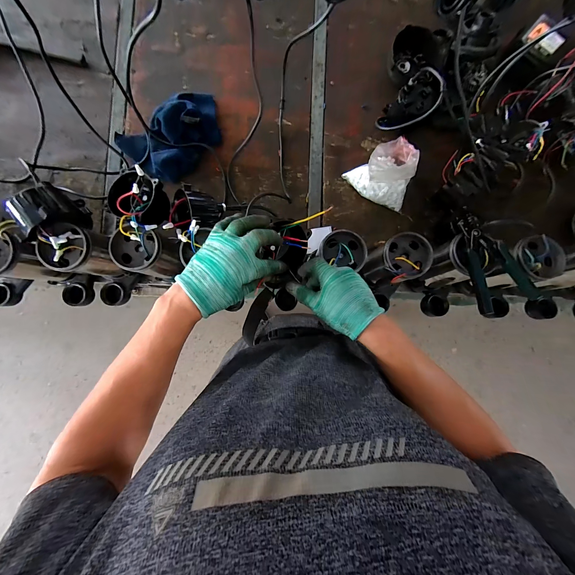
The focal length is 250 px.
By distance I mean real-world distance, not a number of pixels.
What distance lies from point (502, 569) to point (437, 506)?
0.131 feet

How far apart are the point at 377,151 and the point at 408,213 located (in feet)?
0.646

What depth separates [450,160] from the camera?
2.105 feet

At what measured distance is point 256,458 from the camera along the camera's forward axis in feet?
0.652

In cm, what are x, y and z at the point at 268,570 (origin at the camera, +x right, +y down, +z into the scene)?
(-1.0, 15.7, 13.9)

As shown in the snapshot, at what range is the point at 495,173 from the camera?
61.7 centimetres

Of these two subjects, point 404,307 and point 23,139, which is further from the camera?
point 404,307

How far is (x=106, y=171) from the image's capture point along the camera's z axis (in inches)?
25.84

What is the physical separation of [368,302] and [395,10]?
90.0cm

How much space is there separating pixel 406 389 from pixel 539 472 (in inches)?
5.49

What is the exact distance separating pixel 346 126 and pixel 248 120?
26.2 cm

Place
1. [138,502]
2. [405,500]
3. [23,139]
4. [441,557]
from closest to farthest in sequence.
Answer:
[441,557] → [405,500] → [138,502] → [23,139]

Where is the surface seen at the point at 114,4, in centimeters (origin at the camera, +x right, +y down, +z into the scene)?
(-45.4, -74.0, 65.5)

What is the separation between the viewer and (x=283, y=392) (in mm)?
267

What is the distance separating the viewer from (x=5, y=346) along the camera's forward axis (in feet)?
4.392

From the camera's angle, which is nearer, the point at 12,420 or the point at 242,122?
the point at 242,122

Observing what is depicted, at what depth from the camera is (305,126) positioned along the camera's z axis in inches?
26.34

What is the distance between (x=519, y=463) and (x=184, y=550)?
1.102 ft

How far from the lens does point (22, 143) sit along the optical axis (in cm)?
64.6

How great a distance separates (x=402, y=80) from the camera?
0.648 metres

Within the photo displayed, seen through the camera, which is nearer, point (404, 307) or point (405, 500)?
point (405, 500)

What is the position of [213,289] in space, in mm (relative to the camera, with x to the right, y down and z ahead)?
(-97, 3, 329)

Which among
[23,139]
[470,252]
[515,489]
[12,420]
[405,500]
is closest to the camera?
[405,500]
